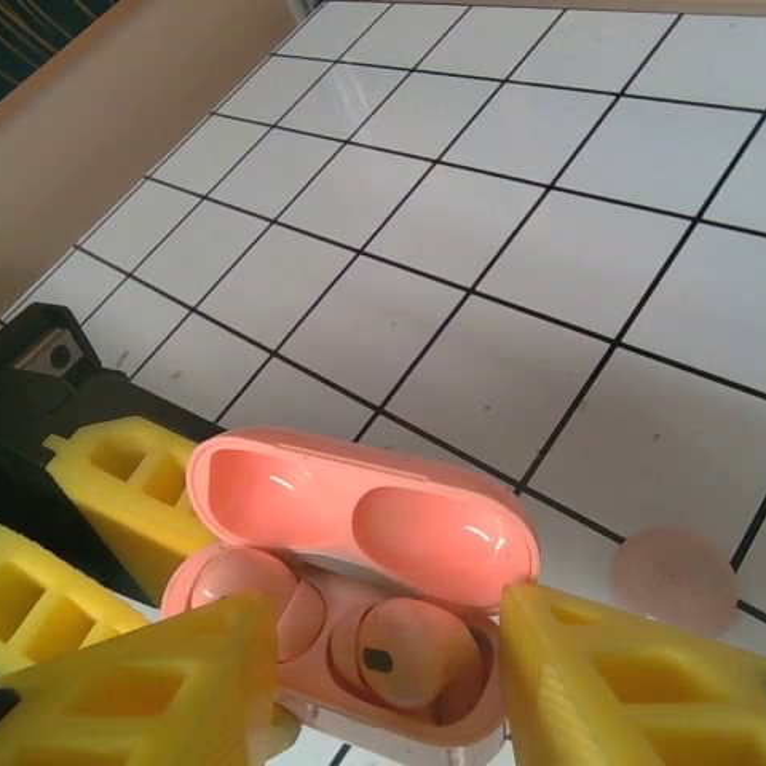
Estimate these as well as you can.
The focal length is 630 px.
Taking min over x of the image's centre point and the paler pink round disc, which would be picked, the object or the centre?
the centre
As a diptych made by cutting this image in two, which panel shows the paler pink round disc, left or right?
right
